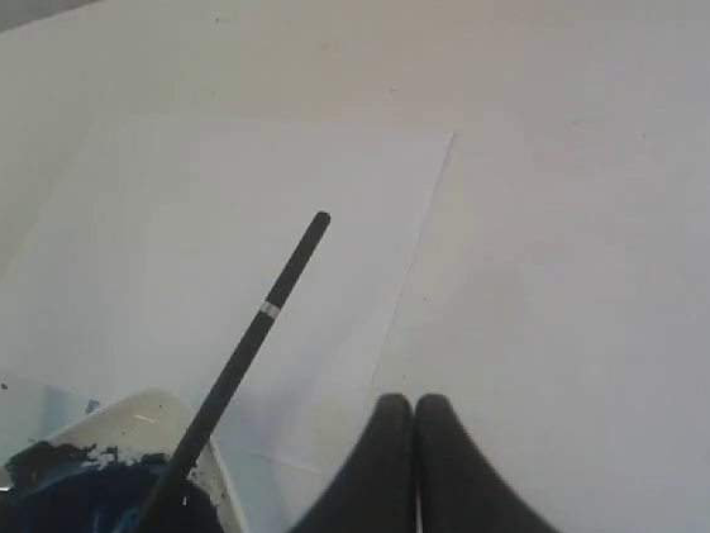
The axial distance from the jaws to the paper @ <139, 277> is 0.281 meters.
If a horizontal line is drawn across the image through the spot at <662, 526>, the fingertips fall above it.
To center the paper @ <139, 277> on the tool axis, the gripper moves 0.167 meters to the left and 0.068 meters down.
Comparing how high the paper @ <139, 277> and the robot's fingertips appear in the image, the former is higher.
